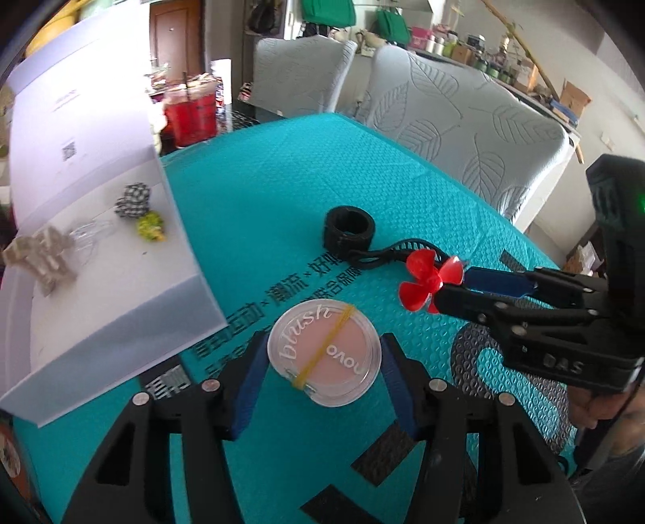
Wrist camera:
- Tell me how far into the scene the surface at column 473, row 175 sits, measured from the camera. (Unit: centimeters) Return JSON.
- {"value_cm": 37.8}
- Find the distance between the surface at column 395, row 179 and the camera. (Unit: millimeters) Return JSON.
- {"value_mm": 281}
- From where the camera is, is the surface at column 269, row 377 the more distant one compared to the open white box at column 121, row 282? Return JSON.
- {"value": false}
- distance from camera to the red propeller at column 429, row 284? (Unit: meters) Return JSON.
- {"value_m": 0.164}
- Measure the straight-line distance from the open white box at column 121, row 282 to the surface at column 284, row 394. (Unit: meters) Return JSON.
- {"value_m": 0.161}
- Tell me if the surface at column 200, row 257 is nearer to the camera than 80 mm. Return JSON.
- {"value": false}
